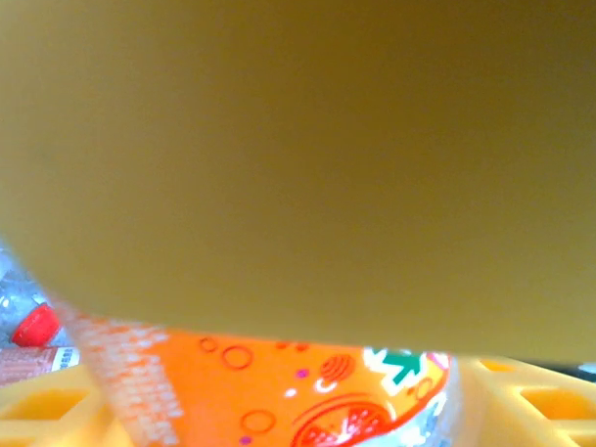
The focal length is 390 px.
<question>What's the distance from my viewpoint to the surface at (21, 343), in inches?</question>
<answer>Around 9.9 in.</answer>
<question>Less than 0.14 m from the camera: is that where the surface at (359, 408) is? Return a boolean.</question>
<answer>True</answer>
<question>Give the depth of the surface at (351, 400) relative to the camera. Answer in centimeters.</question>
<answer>Around 7.3 cm.</answer>
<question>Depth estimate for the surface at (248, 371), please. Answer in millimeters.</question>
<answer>Around 67 mm.</answer>
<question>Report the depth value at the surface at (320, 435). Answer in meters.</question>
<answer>Around 0.072 m.</answer>
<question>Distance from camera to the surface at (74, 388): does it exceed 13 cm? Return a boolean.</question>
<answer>False</answer>
